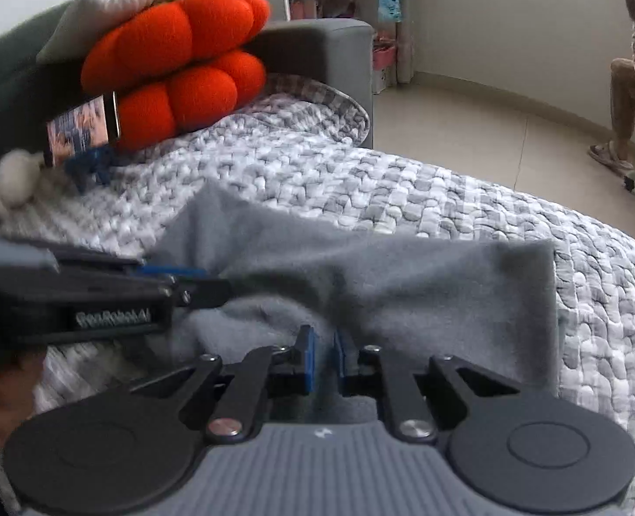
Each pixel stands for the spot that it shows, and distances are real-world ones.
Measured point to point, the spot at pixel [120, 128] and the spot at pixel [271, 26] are 385 millimeters apart.
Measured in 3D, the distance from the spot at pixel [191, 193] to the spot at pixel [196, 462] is 315 millimeters.
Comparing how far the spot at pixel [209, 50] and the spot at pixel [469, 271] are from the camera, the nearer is the spot at pixel [469, 271].
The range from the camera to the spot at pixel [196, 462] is 45 millimeters.
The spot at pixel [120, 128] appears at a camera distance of 388 millimeters.
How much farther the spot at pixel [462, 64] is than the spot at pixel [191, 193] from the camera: 1241 millimeters.
